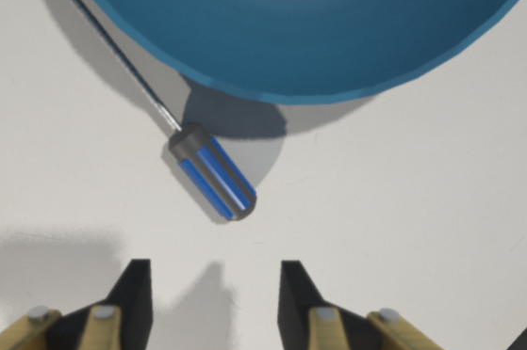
Prompt: The screwdriver at (x=188, y=139) — how far ahead of the fingertips along the approach axis? Answer in millimetres. Just the number.
Response: 42

Prompt: What advance is still needed to bring the fingertips level with point (x=430, y=82)? Answer in millimetres. Just the number.
Response: 62

Prompt: How far is the screwdriver at (x=188, y=139) displaced vertically from the end effector's aim, in the end effector frame? Answer in millimetres. Just the number. Count down as positive.
Response: -43

Prompt: Robot, how far are your fingertips from point (x=374, y=119)? Answer in millimetres. Just the number.
Response: 106

Prompt: Gripper-to-point (x=430, y=82) alignment offset, please. Answer in millimetres. Just the number. Count left and down as positive.
Response: [-94, -65]

